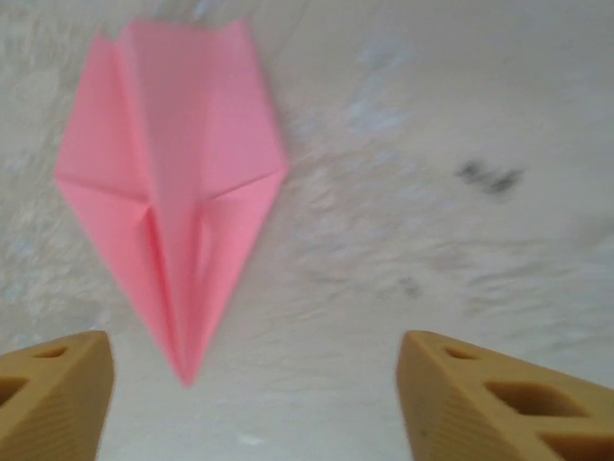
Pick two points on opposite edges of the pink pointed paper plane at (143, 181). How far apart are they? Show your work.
True span ≈ 12.5 cm
Opposite edges: (57, 156), (265, 217)
Span in pixels = √((265 − 57)² + (217 − 156)²) = 217 px
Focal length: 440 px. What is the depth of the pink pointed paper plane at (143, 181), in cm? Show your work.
Depth = focal length × true span / span in pixels = 440 × 12.5 / 217 = 25.3 cm
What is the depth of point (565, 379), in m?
0.070
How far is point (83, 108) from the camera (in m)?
0.265
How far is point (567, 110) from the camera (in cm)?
24.3
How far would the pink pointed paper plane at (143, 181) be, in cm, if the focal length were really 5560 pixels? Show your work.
Depth = focal length × true span / span in pixels = 5560 × 12.5 / 217 = 320.3 cm
